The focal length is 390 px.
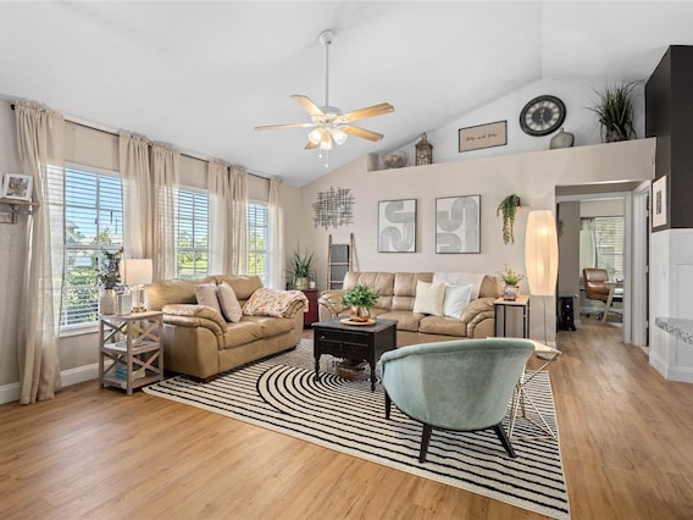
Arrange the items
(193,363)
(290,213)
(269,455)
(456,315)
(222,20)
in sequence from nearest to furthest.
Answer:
(269,455) < (222,20) < (193,363) < (456,315) < (290,213)

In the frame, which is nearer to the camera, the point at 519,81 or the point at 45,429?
the point at 45,429

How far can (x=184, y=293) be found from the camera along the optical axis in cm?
446

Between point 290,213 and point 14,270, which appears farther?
point 290,213

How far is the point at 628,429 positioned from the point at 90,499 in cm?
351

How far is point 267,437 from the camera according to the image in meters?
2.72

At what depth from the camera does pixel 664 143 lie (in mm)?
4453

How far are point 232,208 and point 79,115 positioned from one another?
2.28 meters

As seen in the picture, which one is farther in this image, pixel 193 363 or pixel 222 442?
pixel 193 363

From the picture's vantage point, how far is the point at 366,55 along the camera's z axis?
13.5 ft

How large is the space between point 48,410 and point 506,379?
3528mm

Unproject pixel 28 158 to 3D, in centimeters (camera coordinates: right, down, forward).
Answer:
(-283, -91, 337)

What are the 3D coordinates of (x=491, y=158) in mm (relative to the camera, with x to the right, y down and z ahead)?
(2106, -1489, 5839)

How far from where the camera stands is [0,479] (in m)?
2.15

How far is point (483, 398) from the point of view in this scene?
7.61 feet

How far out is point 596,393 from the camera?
146 inches

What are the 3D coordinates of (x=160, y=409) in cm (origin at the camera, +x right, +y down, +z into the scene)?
(-154, 124, 318)

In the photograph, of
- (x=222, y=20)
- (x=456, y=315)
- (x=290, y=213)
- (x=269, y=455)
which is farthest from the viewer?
(x=290, y=213)

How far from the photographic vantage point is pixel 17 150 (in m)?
3.37

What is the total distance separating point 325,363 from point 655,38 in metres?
4.94

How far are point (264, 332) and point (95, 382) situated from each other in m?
1.75

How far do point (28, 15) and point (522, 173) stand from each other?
5.58m

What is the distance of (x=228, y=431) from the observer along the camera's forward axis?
111 inches
